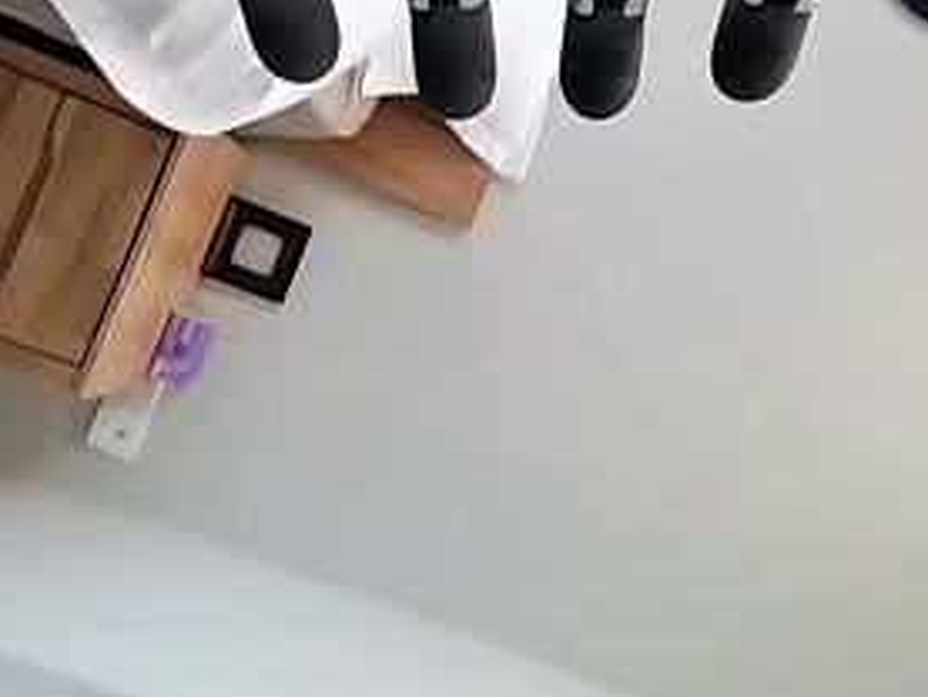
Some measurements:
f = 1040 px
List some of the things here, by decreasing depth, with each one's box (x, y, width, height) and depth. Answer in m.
white power outlet: [84, 382, 80, 77], 1.458 m
black square frame: [204, 198, 108, 107], 1.454 m

